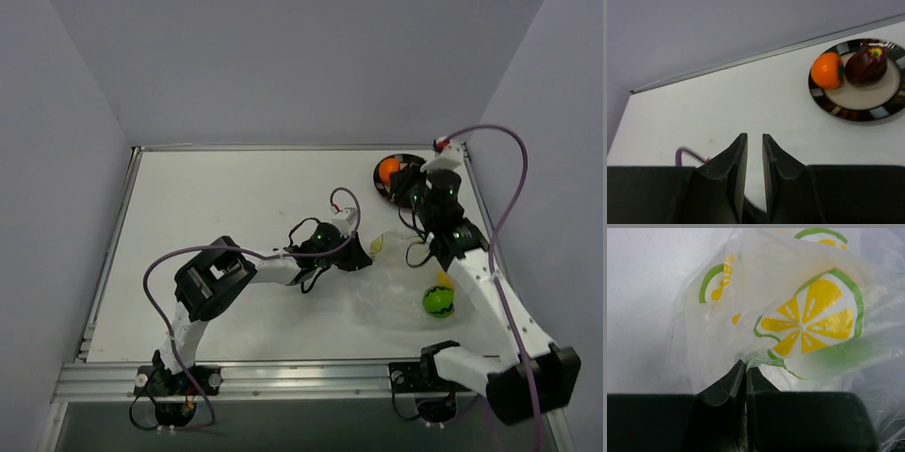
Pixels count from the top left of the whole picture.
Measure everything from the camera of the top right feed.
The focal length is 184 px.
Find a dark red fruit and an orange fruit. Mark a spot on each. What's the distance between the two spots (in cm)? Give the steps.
Dark red fruit: at (866, 65), depth: about 35.5 cm
Orange fruit: at (827, 70), depth: about 38.8 cm
Offset across the image: about 6.2 cm
Depth offset = 38.8 - 35.5 = 3.3 cm
Straight-line distance = sqrt(offset across the image^2 + depth offset^2) = sqrt(6.2^2 + 3.3^2) = 7.0 cm
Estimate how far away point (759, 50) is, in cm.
60.3
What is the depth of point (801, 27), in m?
0.517
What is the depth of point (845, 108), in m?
0.402
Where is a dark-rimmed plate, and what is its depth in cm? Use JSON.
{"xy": [825, 103], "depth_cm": 42.2}
